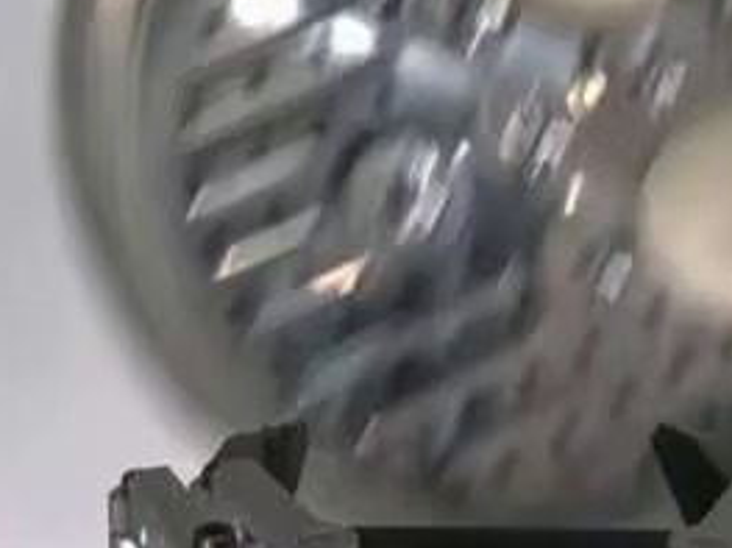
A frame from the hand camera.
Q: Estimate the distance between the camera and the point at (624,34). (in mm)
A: about 333 mm
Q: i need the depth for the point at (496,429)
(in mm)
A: about 325 mm
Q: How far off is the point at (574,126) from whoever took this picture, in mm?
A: about 332 mm
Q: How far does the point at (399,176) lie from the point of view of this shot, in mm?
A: about 325 mm
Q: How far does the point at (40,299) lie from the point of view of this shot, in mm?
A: about 458 mm
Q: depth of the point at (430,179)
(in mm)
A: about 326 mm
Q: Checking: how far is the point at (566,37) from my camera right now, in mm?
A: about 334 mm
